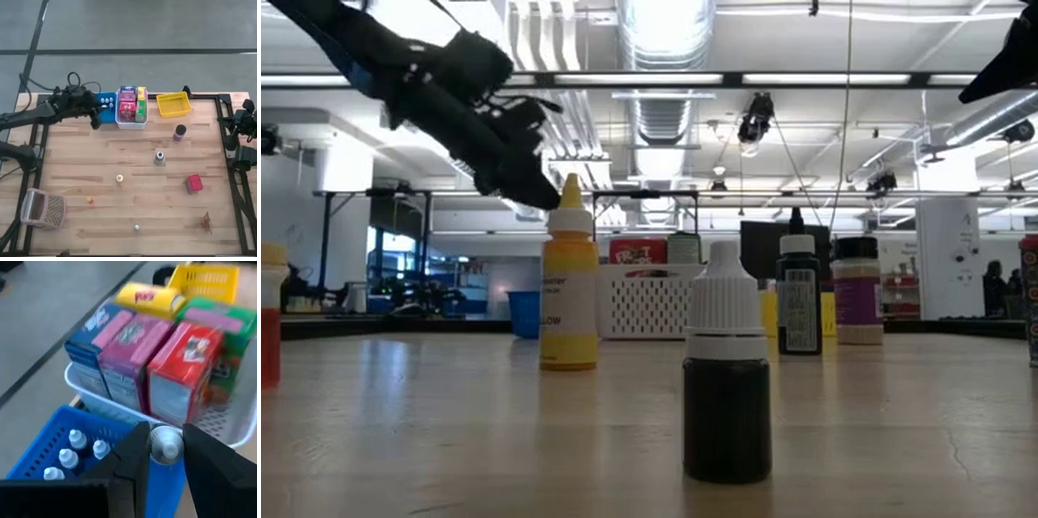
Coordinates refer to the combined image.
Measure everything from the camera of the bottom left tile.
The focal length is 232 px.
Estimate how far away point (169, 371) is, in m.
0.180
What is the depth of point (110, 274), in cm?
237.2
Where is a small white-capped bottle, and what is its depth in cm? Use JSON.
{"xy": [165, 444], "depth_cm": 9.4}
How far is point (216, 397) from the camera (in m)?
0.275
